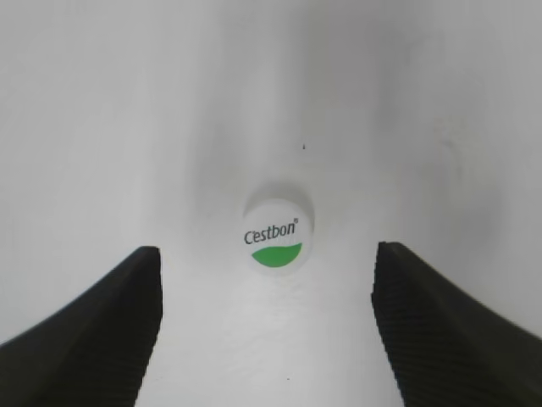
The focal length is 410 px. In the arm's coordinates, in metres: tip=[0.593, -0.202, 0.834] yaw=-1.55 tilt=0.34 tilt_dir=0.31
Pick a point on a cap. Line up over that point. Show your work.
Cap: at (278, 235)
Going straight down, the gripper lands at: (278, 239)
Gap right in the picture ≈ -0.001 m
Gap up in the picture ≈ 0.002 m
Picture right, in the arm's axes = (cos(yaw), sin(yaw)) = (cos(-1.55), sin(-1.55)) = (0.021, -1.000)
Picture up, in the arm's axes = (-sin(yaw), cos(yaw)) = (1.000, 0.021)
Move = gap right × picture right + gap up × picture up = -0.001 × (0.021, -1.000) + 0.002 × (1.000, 0.021) = (0.002, 0.001) m
Target = tip + move = (0.593, -0.202) + (0.002, 0.001) = (0.595, -0.201) m
Length of the move = √(0.002² + 0.001²) = 0.002 m
Lined up to begin with (within 0.02 m)? 0.002 < 0.02, so yes
